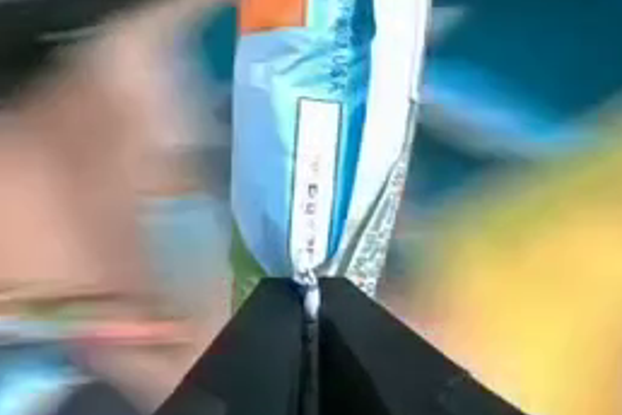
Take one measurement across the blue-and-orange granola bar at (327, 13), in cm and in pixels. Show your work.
Actual size: about 2.8 cm
Edges: (237, 8), (427, 19)
Apparent size = sqrt((427 - 237)^2 + (19 - 8)^2) = 190 px
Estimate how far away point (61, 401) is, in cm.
44.5
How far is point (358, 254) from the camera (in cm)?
10.7
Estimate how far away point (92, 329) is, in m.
0.461
